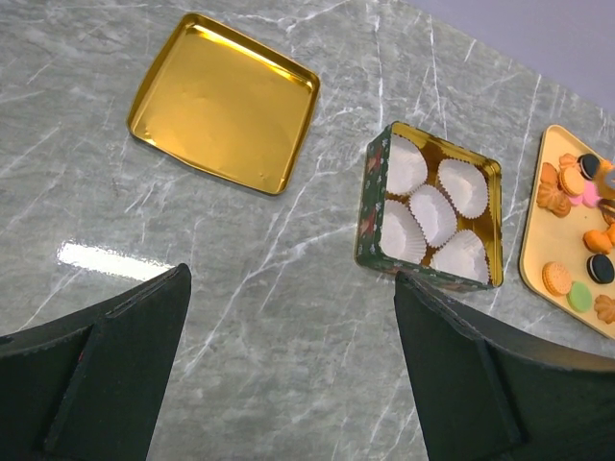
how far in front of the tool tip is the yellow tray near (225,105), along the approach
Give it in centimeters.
About 29.8 cm.
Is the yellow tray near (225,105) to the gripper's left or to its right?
For the yellow tray near (225,105), it's left.
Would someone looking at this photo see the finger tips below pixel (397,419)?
No.
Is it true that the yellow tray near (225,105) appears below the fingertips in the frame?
No.
